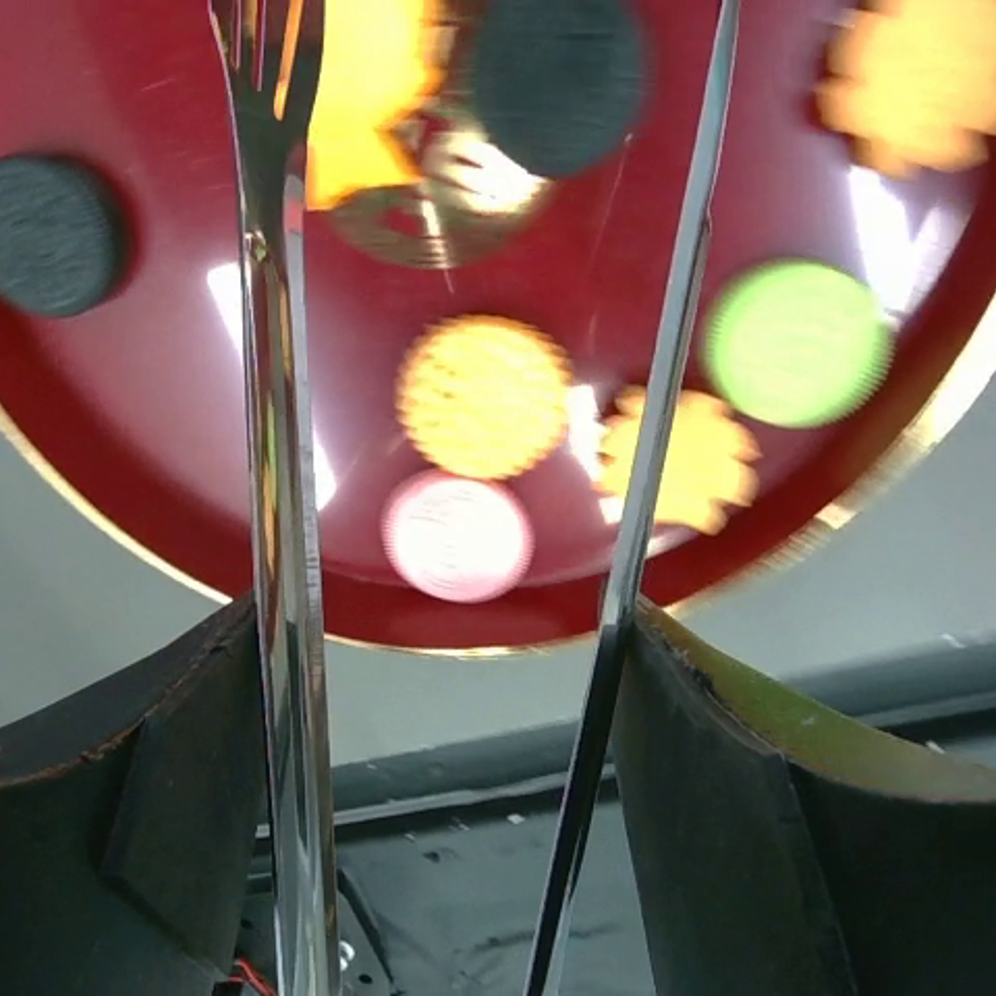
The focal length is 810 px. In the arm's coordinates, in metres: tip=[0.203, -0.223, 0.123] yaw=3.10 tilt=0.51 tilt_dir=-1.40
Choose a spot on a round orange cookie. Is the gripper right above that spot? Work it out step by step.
Round orange cookie: at (486, 382)
Spot straight below the gripper: (481, 445)
Gap right in the image ≈ 0.002 m
Gap up in the image ≈ 0.018 m
Image right, in the arm's axes = (cos(yaw), sin(yaw)) = (cos(3.10), sin(3.10)) = (-0.999, 0.042)
Image up, in the arm's axes = (-sin(yaw), cos(yaw)) = (-0.042, -0.999)
Move = gap right × image right + gap up × image up = 0.002 × (-0.999, 0.042) + 0.018 × (-0.042, -0.999) = (-0.003, -0.018) m
Target = tip + move = (0.203, -0.223) + (-0.003, -0.018) = (0.200, -0.241) m
Length of the move = √((-0.003)² + (-0.018)²) = 0.018 m
Lined up (within 0.02 m)? 0.018 < 0.02, so yes
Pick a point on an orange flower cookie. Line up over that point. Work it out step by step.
Orange flower cookie: at (928, 77)
Spot straight below the gripper: (481, 445)
Gap right in the image ≈ 0.103 m
Gap up in the image ≈ 0.093 m
Image right, in the arm's axes = (cos(yaw), sin(yaw)) = (cos(3.10), sin(3.10)) = (-0.999, 0.042)
Image up, in the arm's axes = (-sin(yaw), cos(yaw)) = (-0.042, -0.999)
Move = gap right × image right + gap up × image up = 0.103 × (-0.999, 0.042) + 0.093 × (-0.042, -0.999) = (-0.107, -0.089) m
Target = tip + move = (0.203, -0.223) + (-0.107, -0.089) = (0.096, -0.312) m
Length of the move = √((-0.107)² + (-0.089)²) = 0.139 m
Lined up already (within 0.02 m)? 0.139 ≥ 0.02, so no
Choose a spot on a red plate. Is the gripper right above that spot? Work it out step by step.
Red plate: at (121, 395)
Spot straight below the gripper: (481, 445)
Gap right in the image ≈ -0.117 m
Gap up in the image ≈ 0.009 m
Image right, in the arm's axes = (cos(yaw), sin(yaw)) = (cos(3.10), sin(3.10)) = (-0.999, 0.042)
Image up, in the arm's axes = (-sin(yaw), cos(yaw)) = (-0.042, -0.999)
Move = gap right × image right + gap up × image up = -0.117 × (-0.999, 0.042) + 0.009 × (-0.042, -0.999) = (0.117, -0.014) m
Target = tip + move = (0.203, -0.223) + (0.117, -0.014) = (0.320, -0.237) m
Length of the move = √(0.117² + (-0.014)²) = 0.118 m
Lined up (within 0.02 m)? 0.118 ≥ 0.02, so no
